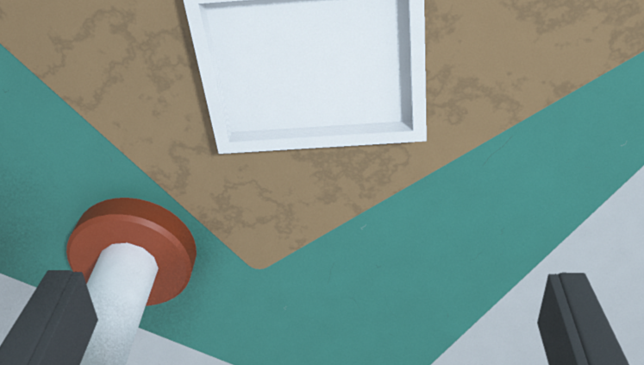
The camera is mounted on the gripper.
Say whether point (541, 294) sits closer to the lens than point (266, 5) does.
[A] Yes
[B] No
[B] No

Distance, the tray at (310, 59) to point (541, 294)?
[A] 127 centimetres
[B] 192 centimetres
[A] 127 centimetres

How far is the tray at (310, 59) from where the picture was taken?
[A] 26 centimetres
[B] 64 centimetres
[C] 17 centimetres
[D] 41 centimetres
[D] 41 centimetres

